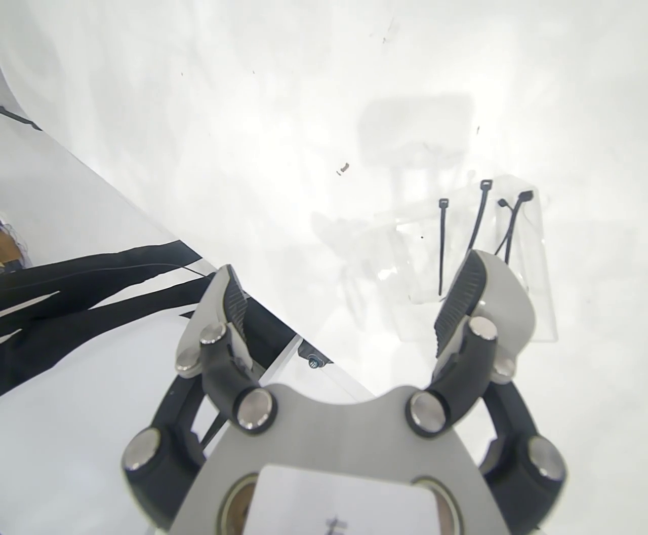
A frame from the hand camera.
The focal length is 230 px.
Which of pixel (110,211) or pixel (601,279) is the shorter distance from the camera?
Pixel (601,279).
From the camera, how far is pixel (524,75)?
11.8 cm.
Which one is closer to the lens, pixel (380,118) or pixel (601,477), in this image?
Pixel (380,118).
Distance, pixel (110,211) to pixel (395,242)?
236.4 cm.
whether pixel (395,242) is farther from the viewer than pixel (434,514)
Yep.
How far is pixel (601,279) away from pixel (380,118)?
17.2 cm.
